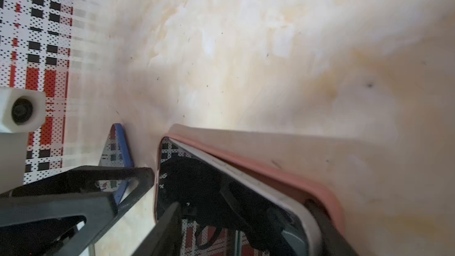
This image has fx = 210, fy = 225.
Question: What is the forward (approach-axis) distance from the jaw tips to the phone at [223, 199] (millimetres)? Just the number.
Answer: 17

